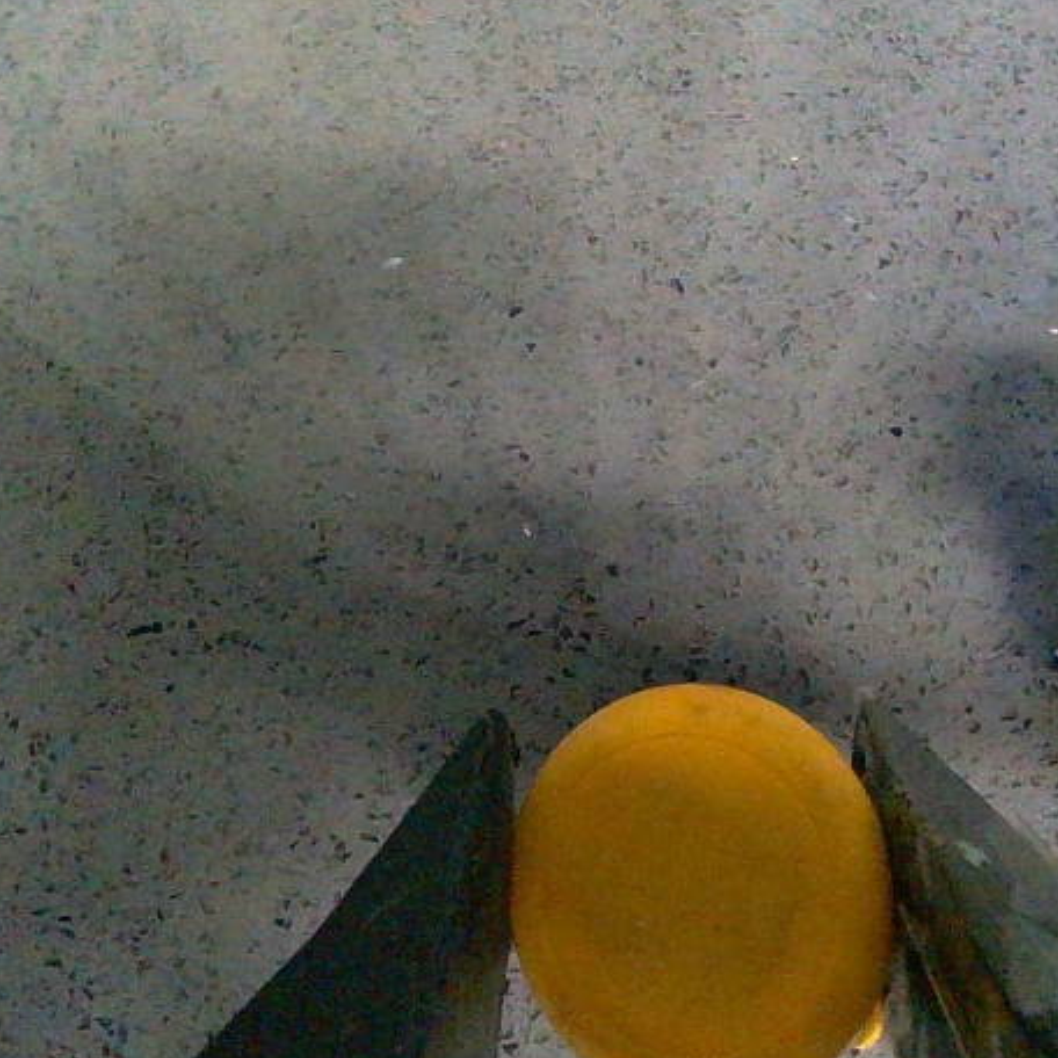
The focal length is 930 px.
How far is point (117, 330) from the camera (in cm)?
20.3
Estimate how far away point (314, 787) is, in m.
0.168
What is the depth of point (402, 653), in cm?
17.5
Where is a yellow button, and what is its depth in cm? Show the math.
Location: (704, 901)
Opposite edges: (513, 885), (889, 885)
Apparent span = 889 − 513 = 376 px
Real span ≈ 3.5 cm
Depth = focal length × real span / apparent span = 930 × 3.5 / 376 = 8.7 cm
